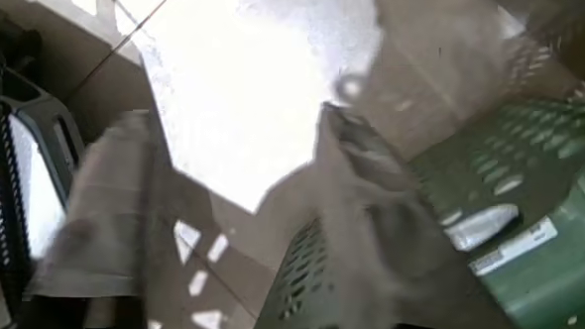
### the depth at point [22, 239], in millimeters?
~423 millimeters

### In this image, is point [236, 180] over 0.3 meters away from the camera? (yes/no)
yes

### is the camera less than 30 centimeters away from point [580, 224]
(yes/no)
no

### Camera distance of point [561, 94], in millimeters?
~624 millimeters

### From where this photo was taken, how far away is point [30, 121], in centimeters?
~42.9 centimeters

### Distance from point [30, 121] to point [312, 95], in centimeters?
~29.6 centimeters

